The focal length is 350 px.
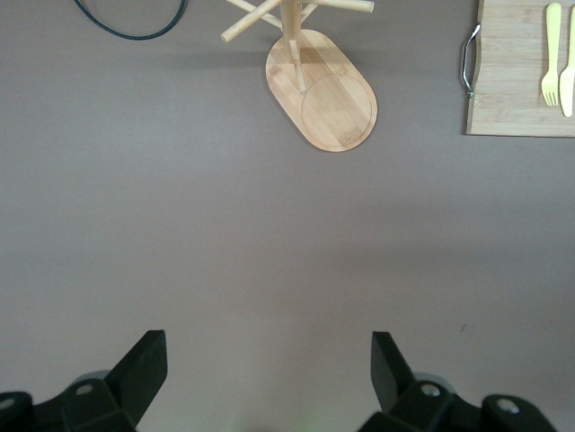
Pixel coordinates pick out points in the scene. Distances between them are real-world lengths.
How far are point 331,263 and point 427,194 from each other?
21.1 centimetres

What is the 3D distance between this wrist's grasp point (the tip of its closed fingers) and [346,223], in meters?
0.486

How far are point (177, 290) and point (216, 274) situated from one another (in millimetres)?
82

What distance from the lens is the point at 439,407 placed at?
0.097 metres

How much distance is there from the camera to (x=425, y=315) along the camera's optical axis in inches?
25.98

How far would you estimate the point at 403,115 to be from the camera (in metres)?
0.604

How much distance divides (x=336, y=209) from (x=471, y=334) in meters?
0.359

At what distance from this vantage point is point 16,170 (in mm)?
621

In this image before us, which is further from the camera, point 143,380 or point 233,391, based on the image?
point 233,391

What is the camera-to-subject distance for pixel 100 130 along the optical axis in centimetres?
61.0

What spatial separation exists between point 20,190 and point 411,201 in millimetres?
708

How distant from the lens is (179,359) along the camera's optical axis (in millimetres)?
677

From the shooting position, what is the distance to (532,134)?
23.34 inches

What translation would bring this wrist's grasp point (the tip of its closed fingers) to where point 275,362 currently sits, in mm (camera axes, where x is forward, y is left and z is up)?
(513, 19, -215)

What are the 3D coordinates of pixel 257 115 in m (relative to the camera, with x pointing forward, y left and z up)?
(0.605, 0.057, 0.181)

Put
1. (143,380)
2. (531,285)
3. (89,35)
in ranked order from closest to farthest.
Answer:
(143,380) → (89,35) → (531,285)

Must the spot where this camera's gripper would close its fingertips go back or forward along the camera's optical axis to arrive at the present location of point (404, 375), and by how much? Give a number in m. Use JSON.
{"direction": "back", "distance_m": 0.049}

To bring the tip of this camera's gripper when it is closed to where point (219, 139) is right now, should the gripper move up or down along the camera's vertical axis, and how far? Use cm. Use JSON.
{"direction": "up", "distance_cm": 20.4}

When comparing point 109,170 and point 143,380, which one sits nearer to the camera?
point 143,380

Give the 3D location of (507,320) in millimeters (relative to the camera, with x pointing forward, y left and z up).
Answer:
(661, -415, -193)

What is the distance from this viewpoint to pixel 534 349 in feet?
2.198

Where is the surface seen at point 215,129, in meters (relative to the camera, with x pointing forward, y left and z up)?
(0.609, 0.132, 0.159)

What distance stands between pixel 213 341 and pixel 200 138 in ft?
1.256

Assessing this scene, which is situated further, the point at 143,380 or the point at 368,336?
the point at 368,336

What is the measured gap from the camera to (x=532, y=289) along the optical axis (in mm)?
651

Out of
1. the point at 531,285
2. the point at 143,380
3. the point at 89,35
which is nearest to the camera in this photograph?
the point at 143,380

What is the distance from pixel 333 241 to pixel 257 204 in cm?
15.4
